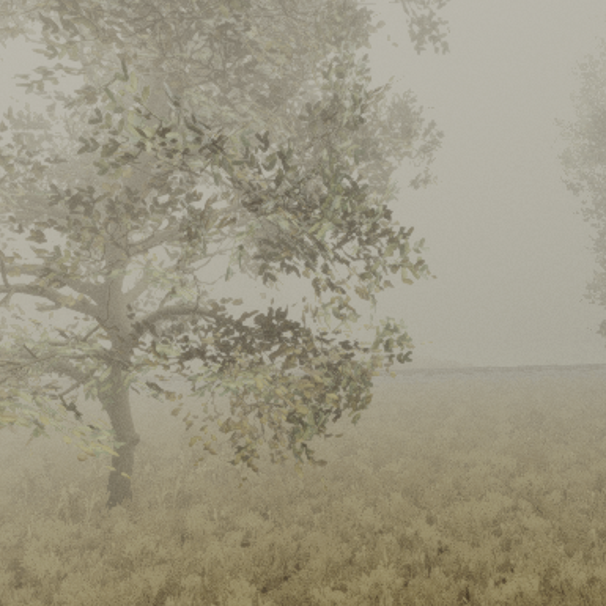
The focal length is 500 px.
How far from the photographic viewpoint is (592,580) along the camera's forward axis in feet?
23.5

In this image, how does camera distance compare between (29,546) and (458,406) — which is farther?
(458,406)

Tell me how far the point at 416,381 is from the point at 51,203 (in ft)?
75.1

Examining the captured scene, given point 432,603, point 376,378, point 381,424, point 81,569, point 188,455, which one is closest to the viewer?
point 432,603

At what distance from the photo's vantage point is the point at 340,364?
9307 mm

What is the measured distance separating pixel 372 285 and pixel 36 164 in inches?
207

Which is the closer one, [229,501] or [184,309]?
[184,309]

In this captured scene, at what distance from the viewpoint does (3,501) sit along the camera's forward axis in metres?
10.9

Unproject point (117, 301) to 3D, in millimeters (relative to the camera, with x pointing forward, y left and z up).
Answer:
(11328, 3775, 145)

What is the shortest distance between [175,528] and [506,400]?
607 inches

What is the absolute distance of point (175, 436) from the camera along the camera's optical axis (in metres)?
17.1

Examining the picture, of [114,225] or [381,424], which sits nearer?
[114,225]

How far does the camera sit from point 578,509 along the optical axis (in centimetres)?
994

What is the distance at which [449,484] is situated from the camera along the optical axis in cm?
1048

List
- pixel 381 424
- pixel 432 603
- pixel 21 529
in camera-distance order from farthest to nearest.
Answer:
pixel 381 424, pixel 21 529, pixel 432 603

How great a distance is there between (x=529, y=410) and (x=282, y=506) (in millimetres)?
11124

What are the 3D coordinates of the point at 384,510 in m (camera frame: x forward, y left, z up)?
(9.21, -1.48, -3.48)

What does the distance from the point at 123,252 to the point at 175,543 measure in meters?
4.59

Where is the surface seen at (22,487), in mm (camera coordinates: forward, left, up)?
(12599, 5840, -3762)

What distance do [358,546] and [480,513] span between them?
2207 mm

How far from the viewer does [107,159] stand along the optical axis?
1108 cm

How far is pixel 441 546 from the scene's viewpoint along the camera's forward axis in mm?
8981

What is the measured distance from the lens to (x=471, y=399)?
22.5 metres
